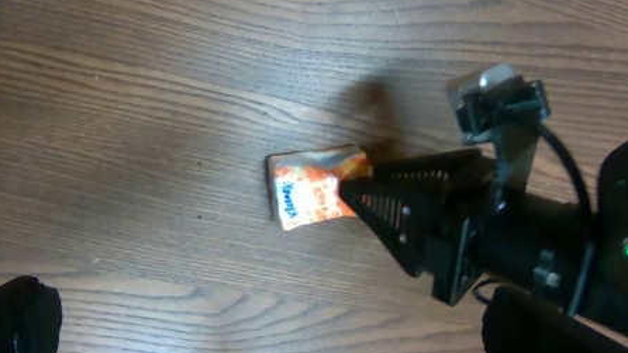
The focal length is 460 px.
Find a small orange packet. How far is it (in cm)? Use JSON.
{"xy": [307, 172], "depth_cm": 34.3}
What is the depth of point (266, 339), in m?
0.384
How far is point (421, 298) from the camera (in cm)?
40.0
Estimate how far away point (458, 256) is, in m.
0.249
